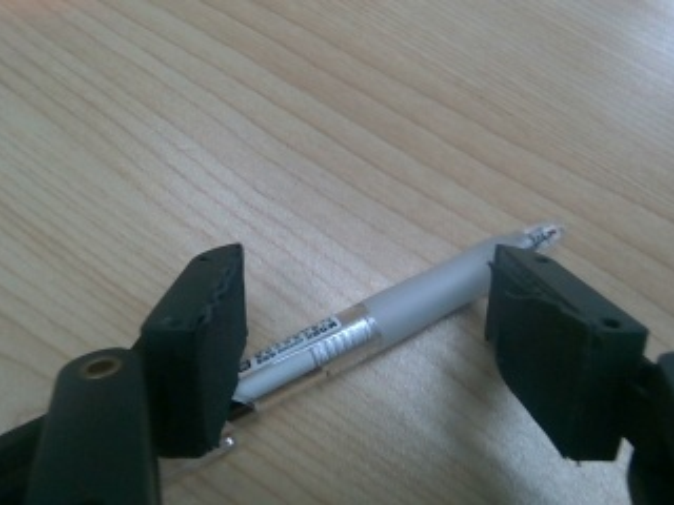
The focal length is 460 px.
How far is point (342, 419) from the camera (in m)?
0.100
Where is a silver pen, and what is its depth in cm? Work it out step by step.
Position in the image: (388, 316)
Opposite edges: (384, 289), (408, 338)
Apparent span = √((408 − 384)² + (338 − 289)²) = 55 px
Actual span ≈ 1.2 cm
Distance = focal length × actual span / apparent span = 460 × 1.2 / 55 = 10.0 cm
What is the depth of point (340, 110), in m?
0.135
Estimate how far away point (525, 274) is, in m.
0.081
